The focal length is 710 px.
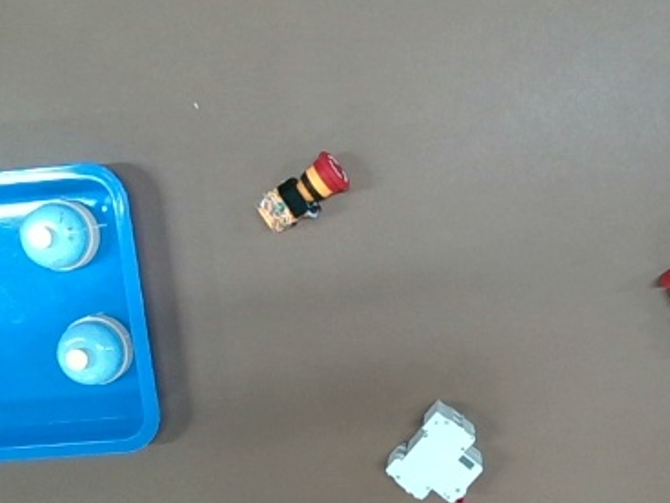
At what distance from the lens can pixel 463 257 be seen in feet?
2.031

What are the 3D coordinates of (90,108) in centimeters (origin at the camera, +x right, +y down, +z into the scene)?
(-21.8, -12.8, 66.6)

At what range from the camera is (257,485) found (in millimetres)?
676

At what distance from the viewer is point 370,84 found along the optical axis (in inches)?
24.36

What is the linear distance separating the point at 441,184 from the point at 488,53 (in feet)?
0.388

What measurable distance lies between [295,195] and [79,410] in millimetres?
303

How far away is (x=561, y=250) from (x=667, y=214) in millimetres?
96

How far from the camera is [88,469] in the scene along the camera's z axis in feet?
2.315

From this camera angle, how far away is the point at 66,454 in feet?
2.206

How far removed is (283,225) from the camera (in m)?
0.620

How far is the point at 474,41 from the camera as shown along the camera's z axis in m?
0.599

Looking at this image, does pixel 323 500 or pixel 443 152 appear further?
pixel 323 500

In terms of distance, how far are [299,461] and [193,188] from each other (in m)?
0.272

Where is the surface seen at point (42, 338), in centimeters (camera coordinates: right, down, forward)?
(-27.4, 8.3, 69.7)

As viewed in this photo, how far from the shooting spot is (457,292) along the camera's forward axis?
623 mm

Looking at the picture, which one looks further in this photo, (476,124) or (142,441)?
(142,441)

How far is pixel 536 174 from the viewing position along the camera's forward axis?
1.969ft

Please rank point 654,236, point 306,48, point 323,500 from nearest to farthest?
1. point 654,236
2. point 306,48
3. point 323,500

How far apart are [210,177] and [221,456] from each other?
10.34 inches

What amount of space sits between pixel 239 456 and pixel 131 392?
0.386 feet

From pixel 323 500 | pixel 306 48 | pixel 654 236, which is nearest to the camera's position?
pixel 654 236

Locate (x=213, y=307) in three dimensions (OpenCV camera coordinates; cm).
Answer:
(-11.0, 5.2, 66.5)
